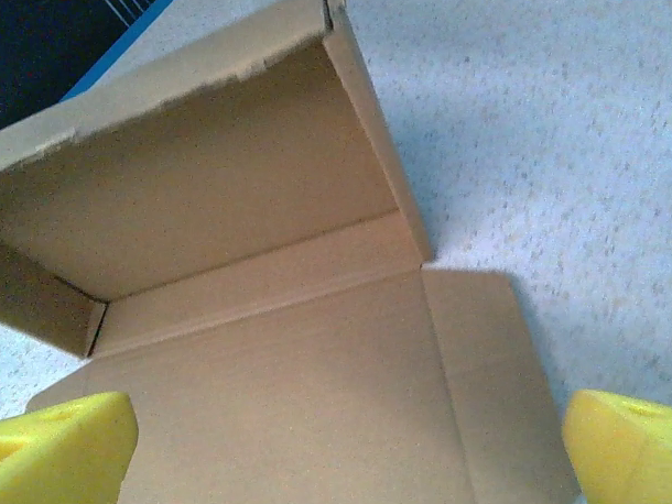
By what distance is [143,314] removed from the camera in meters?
0.34

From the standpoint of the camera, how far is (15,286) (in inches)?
11.72

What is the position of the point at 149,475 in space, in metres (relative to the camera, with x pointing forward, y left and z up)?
(0.272, 0.119, -0.142)

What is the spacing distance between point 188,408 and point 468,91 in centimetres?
31.1

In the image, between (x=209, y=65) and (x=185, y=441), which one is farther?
(x=185, y=441)

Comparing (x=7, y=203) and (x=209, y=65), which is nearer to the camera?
(x=209, y=65)

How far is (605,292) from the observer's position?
227mm

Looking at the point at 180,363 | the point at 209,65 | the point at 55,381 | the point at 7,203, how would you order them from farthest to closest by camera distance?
the point at 55,381 > the point at 180,363 > the point at 7,203 > the point at 209,65

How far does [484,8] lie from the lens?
38.2 centimetres

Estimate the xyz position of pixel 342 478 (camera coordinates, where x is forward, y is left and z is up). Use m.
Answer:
(0.229, -0.003, -0.121)

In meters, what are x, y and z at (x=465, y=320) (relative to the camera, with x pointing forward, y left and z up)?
(0.246, -0.074, -0.040)

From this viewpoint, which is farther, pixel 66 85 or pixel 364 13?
pixel 66 85

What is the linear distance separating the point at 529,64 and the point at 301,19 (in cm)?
23.7

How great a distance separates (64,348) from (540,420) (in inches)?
13.02

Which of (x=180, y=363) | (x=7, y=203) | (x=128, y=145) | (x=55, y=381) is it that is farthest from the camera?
(x=55, y=381)

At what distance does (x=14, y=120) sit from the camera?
629 millimetres

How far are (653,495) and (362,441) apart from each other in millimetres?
183

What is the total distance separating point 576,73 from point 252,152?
241 millimetres

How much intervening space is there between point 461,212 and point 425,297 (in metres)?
0.07

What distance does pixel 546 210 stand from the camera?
263mm

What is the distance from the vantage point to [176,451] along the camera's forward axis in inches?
10.76

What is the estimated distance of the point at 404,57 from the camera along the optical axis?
0.39 metres

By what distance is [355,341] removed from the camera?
266 millimetres
